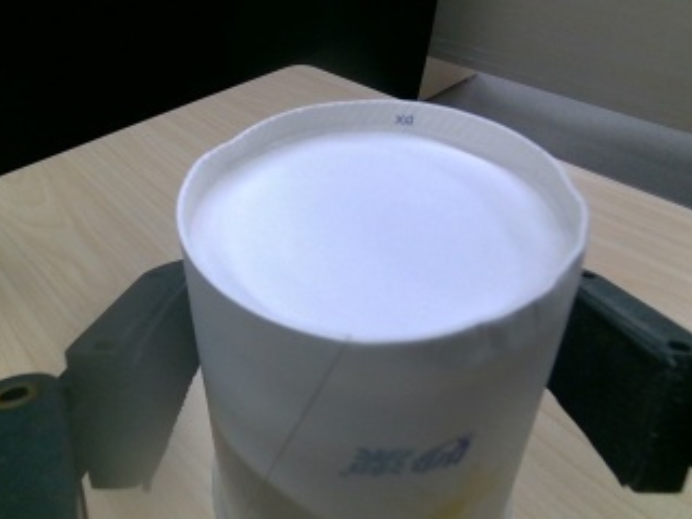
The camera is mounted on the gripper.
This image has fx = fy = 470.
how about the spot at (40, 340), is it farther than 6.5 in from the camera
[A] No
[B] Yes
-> B
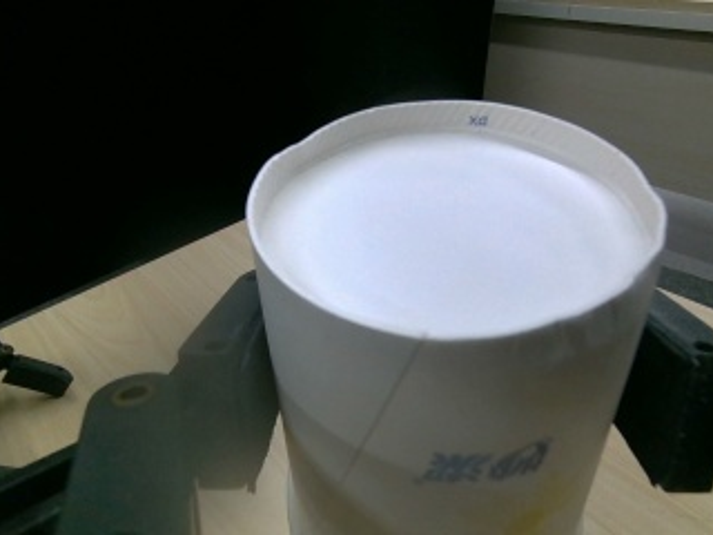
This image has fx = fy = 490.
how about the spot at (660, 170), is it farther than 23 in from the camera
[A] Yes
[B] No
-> A
